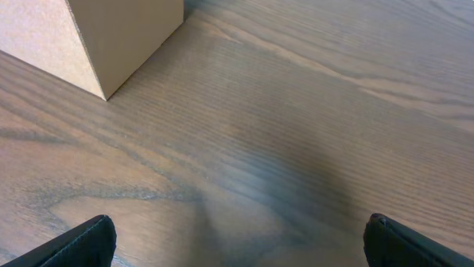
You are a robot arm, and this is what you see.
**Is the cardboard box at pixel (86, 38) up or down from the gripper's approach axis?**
up

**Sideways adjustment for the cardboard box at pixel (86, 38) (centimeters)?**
left 10.2 centimeters

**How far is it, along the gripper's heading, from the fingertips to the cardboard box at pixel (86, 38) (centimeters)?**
~11.3 centimeters

